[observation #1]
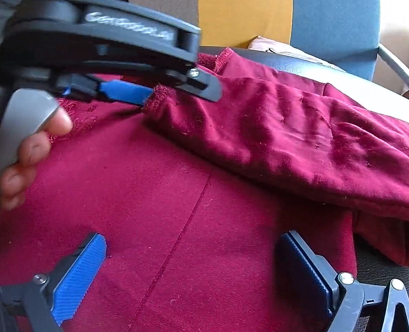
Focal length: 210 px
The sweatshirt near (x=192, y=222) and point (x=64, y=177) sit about 101 mm from each other.
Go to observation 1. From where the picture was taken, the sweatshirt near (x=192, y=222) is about 114 mm away.
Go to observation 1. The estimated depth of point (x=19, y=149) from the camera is 71 mm.
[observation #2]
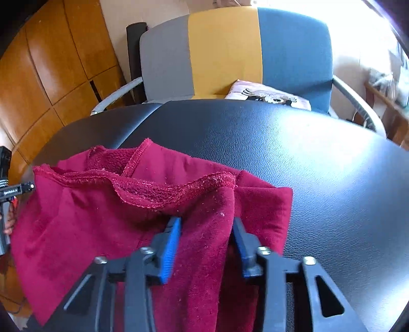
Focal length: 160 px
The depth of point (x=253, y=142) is 210 mm.
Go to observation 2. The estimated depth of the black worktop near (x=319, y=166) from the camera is 165 mm.
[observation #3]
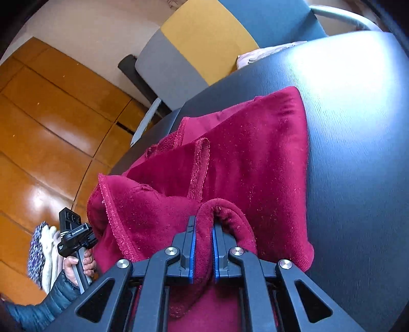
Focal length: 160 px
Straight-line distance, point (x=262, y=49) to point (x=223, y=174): 736 mm.
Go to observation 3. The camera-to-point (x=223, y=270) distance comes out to 68 mm.
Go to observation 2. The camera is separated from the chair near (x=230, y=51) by 569 mm.
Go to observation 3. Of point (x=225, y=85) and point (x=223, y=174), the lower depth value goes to point (x=223, y=174).
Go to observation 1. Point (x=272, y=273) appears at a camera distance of 95 mm.
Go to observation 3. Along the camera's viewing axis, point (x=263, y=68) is 219 mm out.
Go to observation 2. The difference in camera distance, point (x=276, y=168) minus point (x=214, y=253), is 87 mm.
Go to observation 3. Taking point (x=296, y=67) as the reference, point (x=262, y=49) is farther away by 346 mm.
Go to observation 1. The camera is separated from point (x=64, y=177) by 132 mm.
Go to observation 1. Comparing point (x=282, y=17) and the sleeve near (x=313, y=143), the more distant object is point (x=282, y=17).
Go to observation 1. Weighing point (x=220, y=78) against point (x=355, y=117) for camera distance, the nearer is point (x=355, y=117).
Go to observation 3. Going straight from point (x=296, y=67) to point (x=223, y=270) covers 266 mm.
